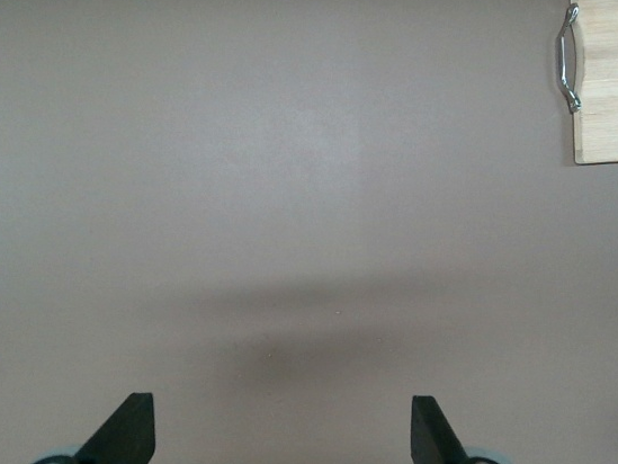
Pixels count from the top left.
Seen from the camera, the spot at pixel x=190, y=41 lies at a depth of 19.7 inches.
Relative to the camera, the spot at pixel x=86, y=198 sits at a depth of 20.1 inches.
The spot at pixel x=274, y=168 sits 20.0 inches from the camera.
